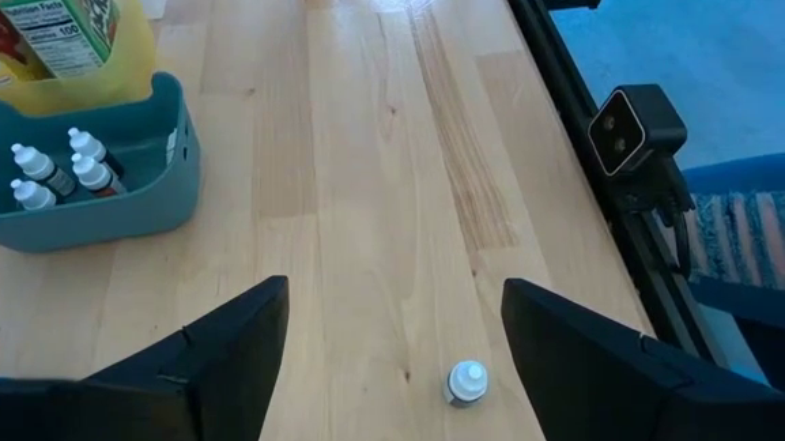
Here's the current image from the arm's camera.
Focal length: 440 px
Work out where to send the fingers, relative to themselves, to reach the cap at (468,377). (in inches) Answer: right by 1.7 inches, down by 3.3 inches, forward by 2.8 inches
Looking at this frame, how far are the fingertips from the small bottle at (40,168)? (in inches) Answer: 11.7 inches
How far forward until the jaws are level with the white-capped bottle at (33,195)? (in inches) Answer: 6.6 inches
Is the white-capped bottle at (33,195) further left than the gripper is? Answer yes or no. Answer: yes
